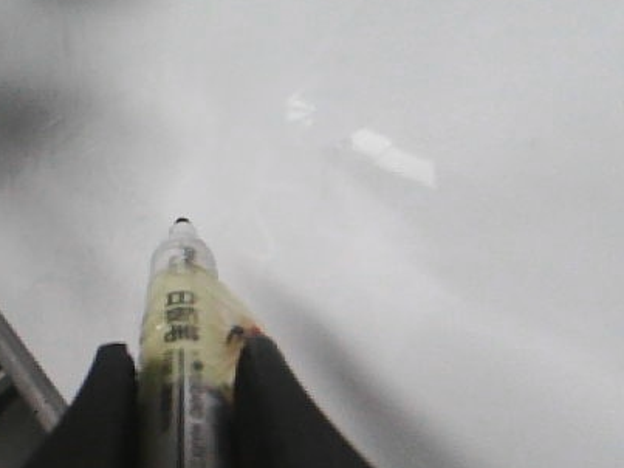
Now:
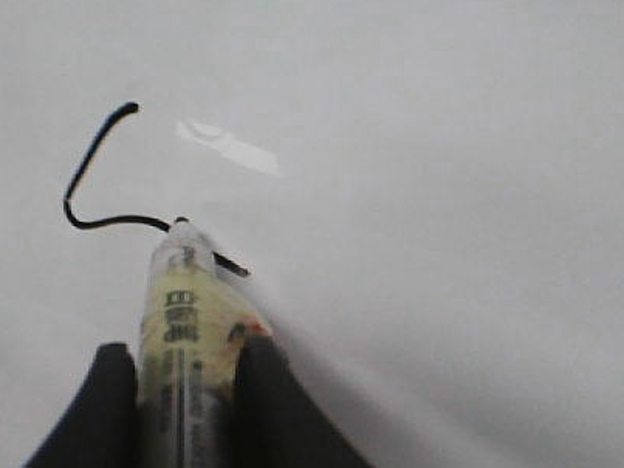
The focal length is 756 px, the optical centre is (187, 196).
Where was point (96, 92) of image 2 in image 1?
[302, 140]
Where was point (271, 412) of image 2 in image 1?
on the gripper
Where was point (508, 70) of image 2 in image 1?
out of view
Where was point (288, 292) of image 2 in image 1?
[466, 343]
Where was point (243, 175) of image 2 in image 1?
[434, 234]
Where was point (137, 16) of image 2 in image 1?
[348, 79]
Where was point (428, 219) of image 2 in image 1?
[610, 301]
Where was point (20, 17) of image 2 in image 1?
[239, 65]
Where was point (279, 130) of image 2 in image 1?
[473, 200]
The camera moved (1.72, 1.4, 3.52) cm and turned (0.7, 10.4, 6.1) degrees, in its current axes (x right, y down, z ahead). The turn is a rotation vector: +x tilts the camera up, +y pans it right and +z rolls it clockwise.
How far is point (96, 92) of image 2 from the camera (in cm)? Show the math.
Same point in image 1: (302, 140)
Lens distortion: small
Without the rotation = (302, 140) rotated by (-0.7, -10.4, -6.1) degrees = (158, 145)
Parallax in x = 158 - 96 = 62 px
Pixels from centre = 158 - 187 = -29 px
Depth = (focal length * move right - pixels from centre * move ahead) / parallax = (756 * 1.72 - (-29) * 3.52) / 62 = (1300.32 - (-102.08)) / 62 = 1402.4 / 62 = 22.6 cm
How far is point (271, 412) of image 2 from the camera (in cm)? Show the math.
Same point in image 1: it moves with the camera, so can't triangulate
Depth ≈ 9.1 cm
